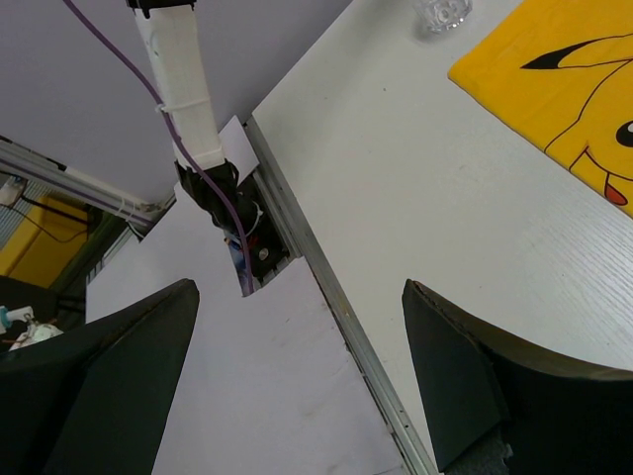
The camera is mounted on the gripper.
**How far apart are the jaw tips and the yellow fabric near (564,98)? Reply in plain English.**
About 399 millimeters straight-line.

